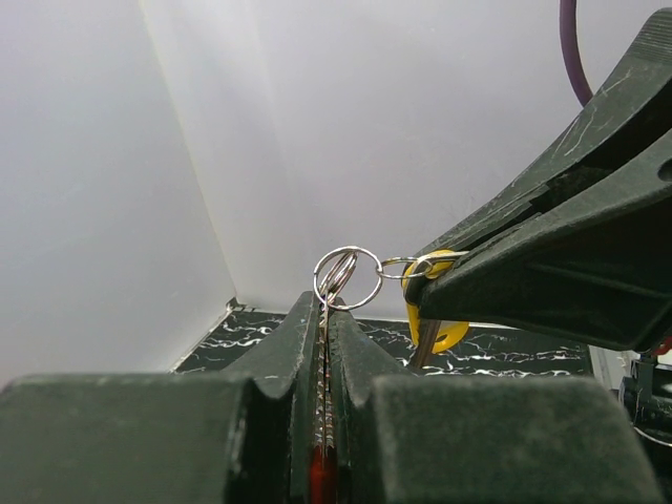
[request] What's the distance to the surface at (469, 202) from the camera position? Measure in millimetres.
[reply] 669 mm
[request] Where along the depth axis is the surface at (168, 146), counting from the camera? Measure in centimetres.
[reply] 82.1 cm
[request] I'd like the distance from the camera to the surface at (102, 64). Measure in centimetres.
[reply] 68.8 cm
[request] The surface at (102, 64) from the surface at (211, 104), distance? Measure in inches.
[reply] 7.4 in
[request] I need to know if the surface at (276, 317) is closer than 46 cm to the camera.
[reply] no
